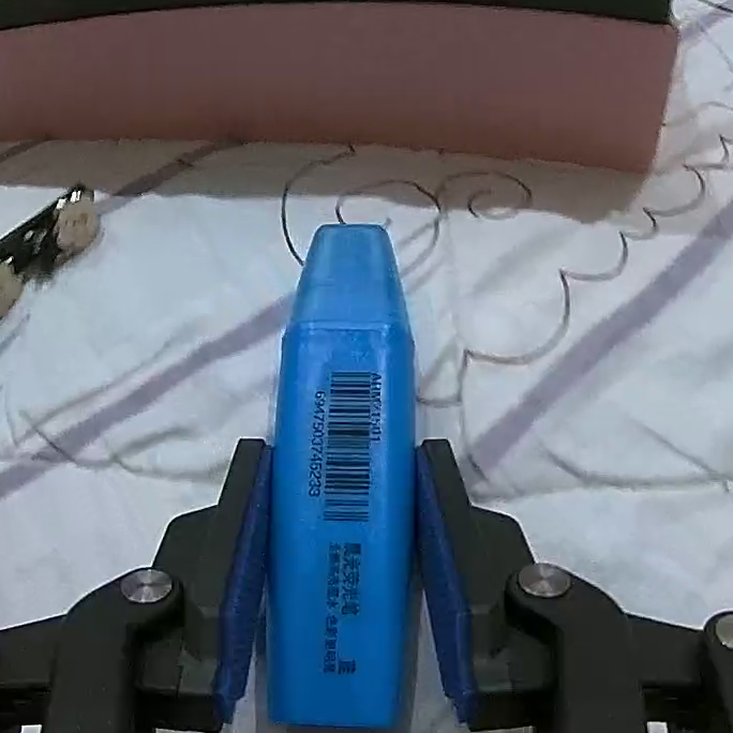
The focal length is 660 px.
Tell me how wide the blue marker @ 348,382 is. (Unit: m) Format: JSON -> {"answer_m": 0.02}
